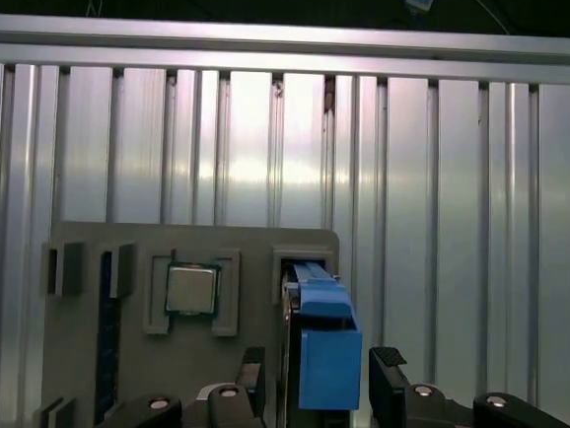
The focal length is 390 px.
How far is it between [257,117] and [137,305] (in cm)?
16.2

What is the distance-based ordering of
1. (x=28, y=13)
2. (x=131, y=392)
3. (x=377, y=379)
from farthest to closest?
(x=28, y=13) > (x=131, y=392) > (x=377, y=379)

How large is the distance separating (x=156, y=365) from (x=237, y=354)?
58 mm

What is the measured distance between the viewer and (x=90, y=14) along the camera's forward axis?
3.755 ft

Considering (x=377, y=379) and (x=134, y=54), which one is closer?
(x=377, y=379)

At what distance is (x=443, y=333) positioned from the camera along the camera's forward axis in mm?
292

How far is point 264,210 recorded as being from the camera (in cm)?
29.3

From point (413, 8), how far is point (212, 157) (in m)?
1.11

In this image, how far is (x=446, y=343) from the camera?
0.29m

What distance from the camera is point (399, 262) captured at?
0.29 m

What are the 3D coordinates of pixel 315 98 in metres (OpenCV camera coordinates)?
(0.023, -0.088, 0.297)

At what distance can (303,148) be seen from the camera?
29.6cm

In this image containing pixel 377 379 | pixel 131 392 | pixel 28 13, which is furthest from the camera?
pixel 28 13

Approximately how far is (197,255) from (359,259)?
118mm

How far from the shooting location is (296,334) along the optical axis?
134 millimetres

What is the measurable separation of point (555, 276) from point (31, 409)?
0.40 meters

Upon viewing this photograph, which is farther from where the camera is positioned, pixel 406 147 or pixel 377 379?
pixel 406 147

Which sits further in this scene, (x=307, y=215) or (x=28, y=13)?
(x=28, y=13)

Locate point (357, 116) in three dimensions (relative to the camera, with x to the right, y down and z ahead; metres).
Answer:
(0.055, -0.074, 0.297)

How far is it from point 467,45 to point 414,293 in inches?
7.69

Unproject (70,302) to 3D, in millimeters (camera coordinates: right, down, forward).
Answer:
(-153, 63, 281)

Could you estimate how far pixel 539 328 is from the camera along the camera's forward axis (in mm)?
293

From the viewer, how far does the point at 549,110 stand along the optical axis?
29.9 centimetres
